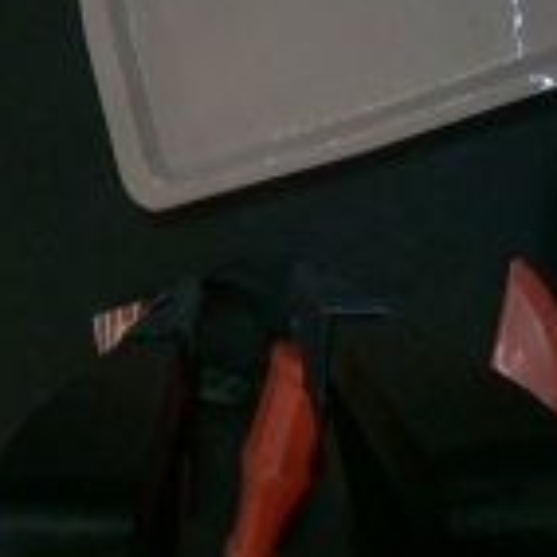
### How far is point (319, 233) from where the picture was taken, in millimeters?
279 millimeters from the camera.

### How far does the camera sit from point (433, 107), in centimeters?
Somewhere near 25.9 centimeters.

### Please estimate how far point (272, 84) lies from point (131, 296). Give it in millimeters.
About 99 millimeters apart.

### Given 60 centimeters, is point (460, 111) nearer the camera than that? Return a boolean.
True

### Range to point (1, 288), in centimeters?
About 29.8 centimeters from the camera.

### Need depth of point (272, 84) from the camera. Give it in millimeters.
It's about 275 millimeters away.

